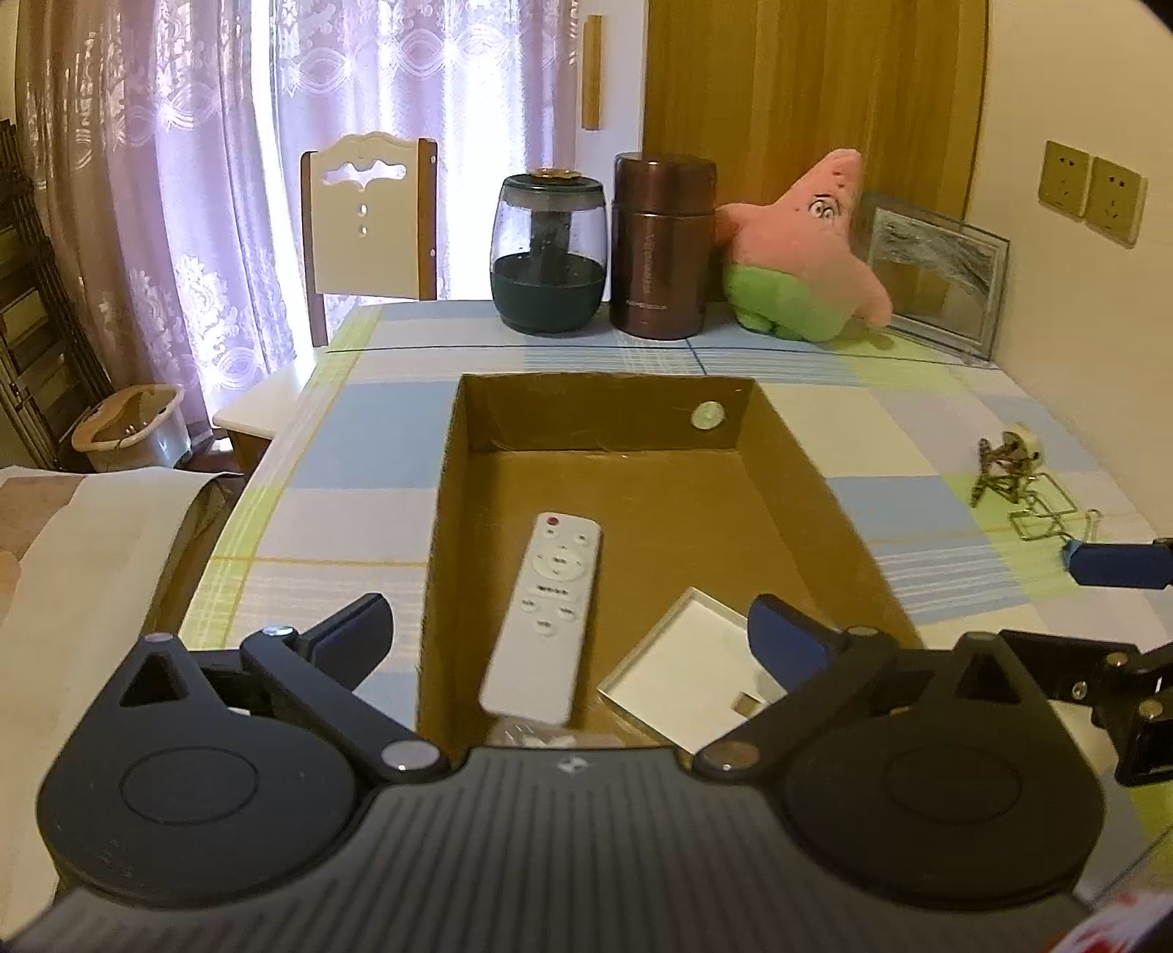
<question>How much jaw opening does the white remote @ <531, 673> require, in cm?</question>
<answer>Probably around 3.9cm.</answer>
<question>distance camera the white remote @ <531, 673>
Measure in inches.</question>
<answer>Depth: 9.2in.</answer>
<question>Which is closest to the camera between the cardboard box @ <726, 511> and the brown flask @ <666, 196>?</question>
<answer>Pretty sure it's the cardboard box.</answer>
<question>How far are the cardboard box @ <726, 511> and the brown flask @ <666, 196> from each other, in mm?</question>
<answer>Looks like 323mm.</answer>
